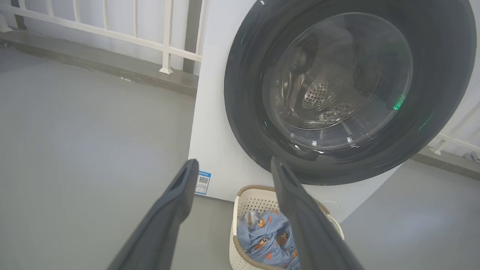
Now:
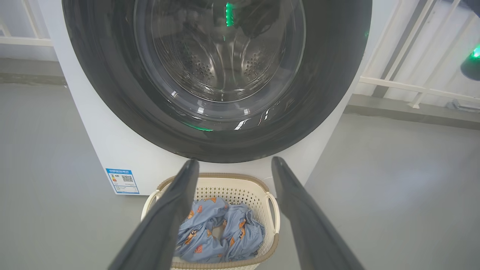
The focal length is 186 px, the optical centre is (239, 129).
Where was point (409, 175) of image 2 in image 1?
[430, 216]
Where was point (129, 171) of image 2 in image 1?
[209, 174]
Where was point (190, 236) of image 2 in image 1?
[262, 243]
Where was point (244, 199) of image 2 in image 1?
hidden
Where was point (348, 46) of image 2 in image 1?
[439, 111]
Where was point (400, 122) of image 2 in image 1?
[420, 164]
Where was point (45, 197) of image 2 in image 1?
[115, 184]
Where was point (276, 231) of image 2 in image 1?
hidden
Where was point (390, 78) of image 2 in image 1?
hidden
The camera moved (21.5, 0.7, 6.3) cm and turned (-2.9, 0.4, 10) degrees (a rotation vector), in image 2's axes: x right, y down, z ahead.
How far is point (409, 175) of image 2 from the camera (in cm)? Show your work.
In image 1: (430, 216)
Lens distortion: too large to triangulate
Depth: about 80.1 cm
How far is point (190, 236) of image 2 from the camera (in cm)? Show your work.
In image 1: (262, 243)
Lens distortion: small
Corrected for the turn = (262, 243) rotated by (2.9, -0.4, -10) degrees = (278, 225)
Parallax in x = 278 - 190 = 88 px
Pixels from centre = 278 - 239 = 39 px
Depth = (focal length * move right - pixels from centre * move ahead) / parallax = (186 * 21.5 - 39 * 6.3) / 88 = (3999 - 245.7) / 88 = 3753.3 / 88 = 42.7 cm
